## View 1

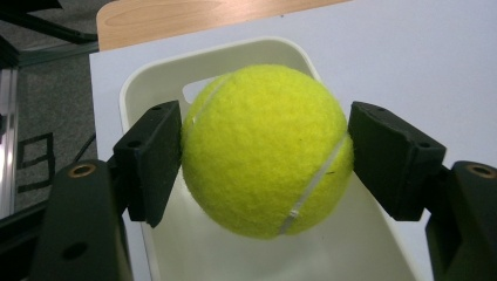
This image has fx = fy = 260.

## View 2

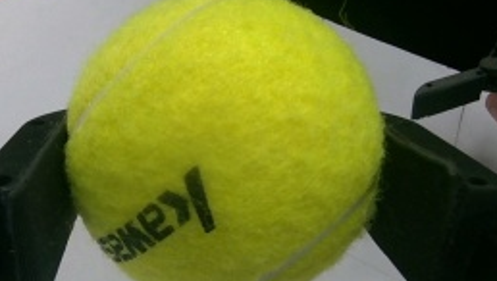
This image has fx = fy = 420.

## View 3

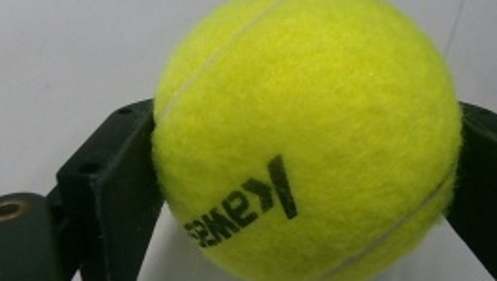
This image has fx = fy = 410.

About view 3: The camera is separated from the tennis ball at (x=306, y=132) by 7.4 centimetres.
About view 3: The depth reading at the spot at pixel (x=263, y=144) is 7.6 centimetres.
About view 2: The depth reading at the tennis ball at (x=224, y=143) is 7.6 centimetres.
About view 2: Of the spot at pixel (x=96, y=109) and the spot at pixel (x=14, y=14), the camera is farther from the spot at pixel (x=14, y=14).
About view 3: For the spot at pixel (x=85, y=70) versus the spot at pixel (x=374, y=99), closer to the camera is the spot at pixel (x=374, y=99).
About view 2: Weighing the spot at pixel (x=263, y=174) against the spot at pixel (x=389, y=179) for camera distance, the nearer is the spot at pixel (x=263, y=174).
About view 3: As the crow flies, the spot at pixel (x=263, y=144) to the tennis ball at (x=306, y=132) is 0.8 centimetres.
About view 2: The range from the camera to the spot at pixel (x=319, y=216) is 8.3 centimetres.
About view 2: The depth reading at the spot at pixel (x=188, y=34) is 7.8 centimetres.
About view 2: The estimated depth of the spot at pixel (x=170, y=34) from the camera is 7.8 centimetres.
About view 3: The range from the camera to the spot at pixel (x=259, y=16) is 8.0 centimetres.
